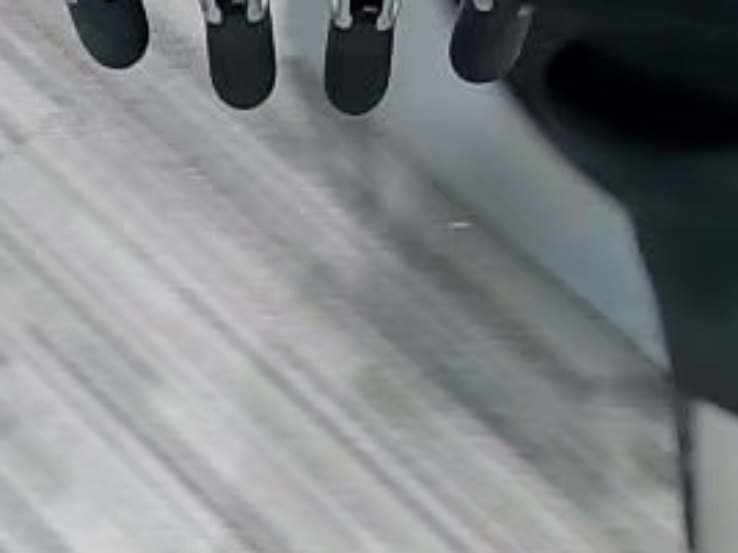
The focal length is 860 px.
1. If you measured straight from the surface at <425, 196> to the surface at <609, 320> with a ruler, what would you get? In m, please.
Approximately 0.165 m
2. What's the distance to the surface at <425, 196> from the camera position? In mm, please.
Approximately 666 mm
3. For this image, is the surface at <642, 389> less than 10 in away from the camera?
No
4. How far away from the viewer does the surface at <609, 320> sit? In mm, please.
Approximately 656 mm
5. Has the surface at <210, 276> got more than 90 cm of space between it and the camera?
No
